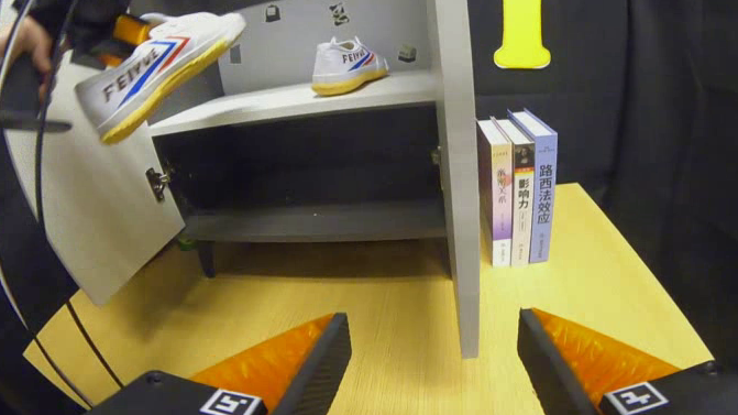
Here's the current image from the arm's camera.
Work out how far point <448, 307> is from the camera's viewpoint. In cm, please. No need to be exact. -> It's about 50 centimeters away.
Work out how far point <558, 4> is from point <186, 363>. In cm, please. No need to be exact. -> ~114 centimeters
Estimate how far from the lens point <702, 221> is. In cm, please. No need to be exact. -> About 59 centimeters from the camera.
How far does point <448, 307> sit from point <702, 221>? In cm, please. No need to be exact. -> roughly 73 centimeters
Now determine: point <558, 4> or point <517, 182>, which is farther from the camera? -> Point <558, 4> is further.
Quick one: depth of point <130, 160>? In cm, please. No need to be exact. -> It's roughly 44 centimeters from the lens.
What's the camera's distance to point <448, 366>? In cm, please. No need to be exact. -> It's about 40 centimeters away.
how far away is point <186, 363> from the camera in this shot
In cm, please. No need to be exact. -> About 45 centimeters.
